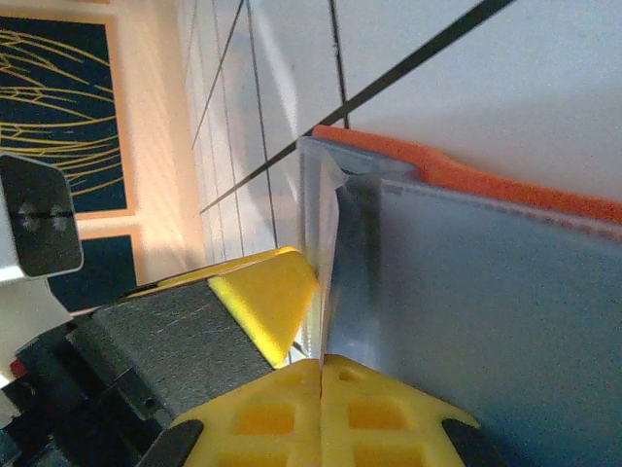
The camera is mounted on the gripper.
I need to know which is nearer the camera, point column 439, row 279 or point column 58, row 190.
Point column 439, row 279.
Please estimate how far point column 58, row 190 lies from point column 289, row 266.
Around 4.0 inches.
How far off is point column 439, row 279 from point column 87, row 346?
Approximately 4.1 inches.
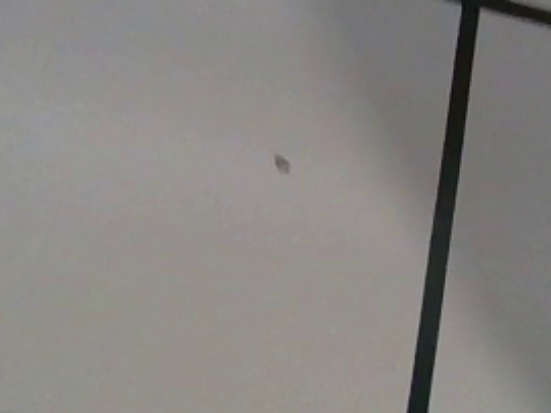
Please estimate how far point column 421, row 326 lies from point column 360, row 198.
Around 1.0 inches.
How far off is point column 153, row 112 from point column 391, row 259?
Approximately 2.0 inches.
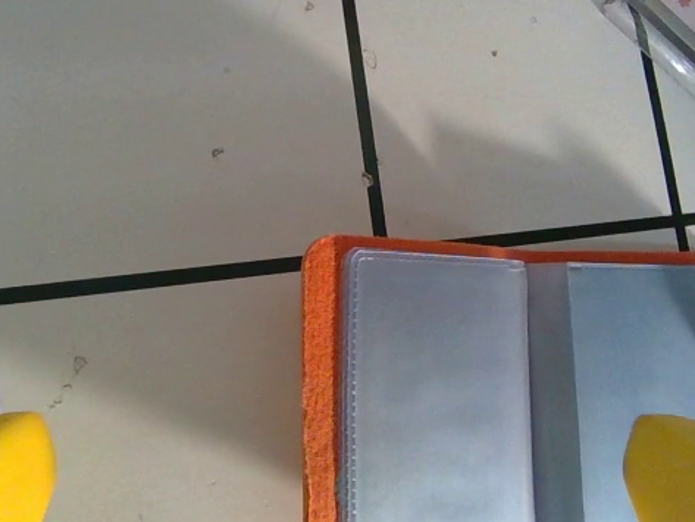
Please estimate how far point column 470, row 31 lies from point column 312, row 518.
Around 5.5 inches.
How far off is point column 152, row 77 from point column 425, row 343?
Approximately 3.8 inches.
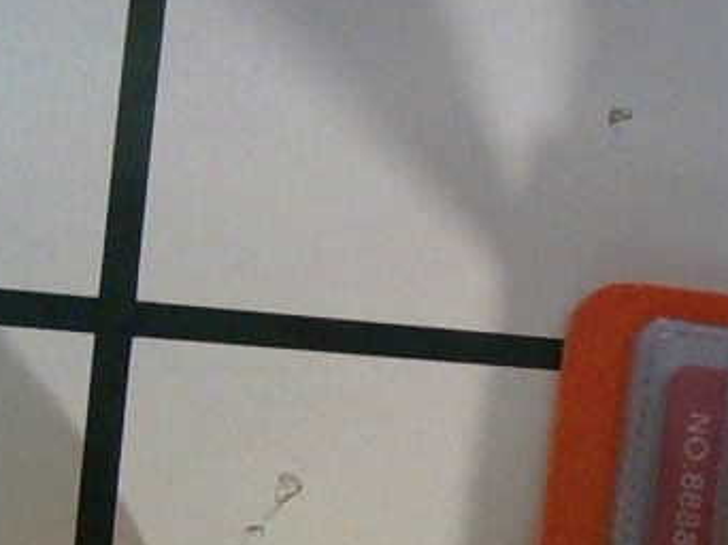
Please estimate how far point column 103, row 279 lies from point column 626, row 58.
Around 2.7 inches.
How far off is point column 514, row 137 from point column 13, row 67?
Approximately 2.3 inches.
